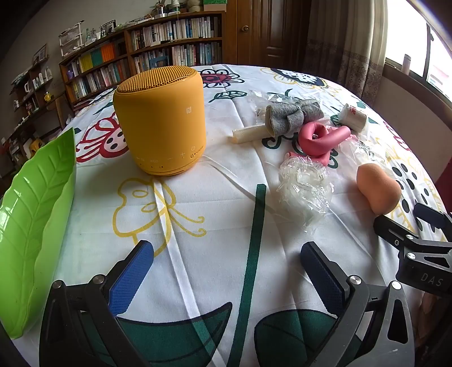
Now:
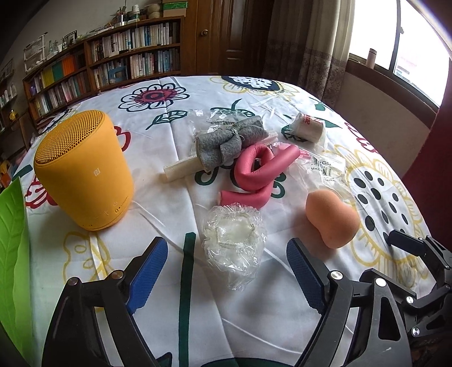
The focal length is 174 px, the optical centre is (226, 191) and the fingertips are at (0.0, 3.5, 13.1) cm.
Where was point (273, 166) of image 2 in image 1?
[330, 138]
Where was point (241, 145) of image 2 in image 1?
[303, 119]
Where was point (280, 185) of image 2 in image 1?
[334, 159]
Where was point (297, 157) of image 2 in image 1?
[348, 138]
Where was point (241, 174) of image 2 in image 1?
[306, 139]
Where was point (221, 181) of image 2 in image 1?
[285, 148]
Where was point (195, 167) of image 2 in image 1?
[262, 133]
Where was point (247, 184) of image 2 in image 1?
[310, 149]
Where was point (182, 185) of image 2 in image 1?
[251, 146]
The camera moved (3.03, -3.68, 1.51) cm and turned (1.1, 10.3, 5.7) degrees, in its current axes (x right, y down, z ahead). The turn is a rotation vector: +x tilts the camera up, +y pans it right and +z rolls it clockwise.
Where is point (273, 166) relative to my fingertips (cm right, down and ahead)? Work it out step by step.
Same point in image 1: (330, 138)
Lens distortion: too large to triangulate
Depth ≈ 14.4 cm
Right of the camera = (x - centre x) · depth / focal length = (273 - 226) · 14.4 / 174 = 3.9 cm
Down from the camera = (y - centre y) · depth / focal length = (166 - 191) · 14.4 / 174 = -2.1 cm
From the fingertips = (right, down, depth) - fingertips = (3.9, -2.1, 14.4) - (0.0, 3.5, 13.1) = (3.9, -5.6, 1.3) cm
Between the fingers? no
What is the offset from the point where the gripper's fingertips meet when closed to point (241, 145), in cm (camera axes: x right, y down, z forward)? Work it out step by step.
Same point in image 1: (303, 119)
Lens distortion: too large to triangulate
Depth ≈ 16.2 cm
Right of the camera = (x - centre x) · depth / focal length = (241 - 226) · 16.2 / 174 = 1.4 cm
Down from the camera = (y - centre y) · depth / focal length = (145 - 191) · 16.2 / 174 = -4.3 cm
From the fingertips = (right, down, depth) - fingertips = (1.4, -4.3, 16.2) - (0.0, 3.5, 13.1) = (1.4, -7.8, 3.1) cm
Between the fingers? no
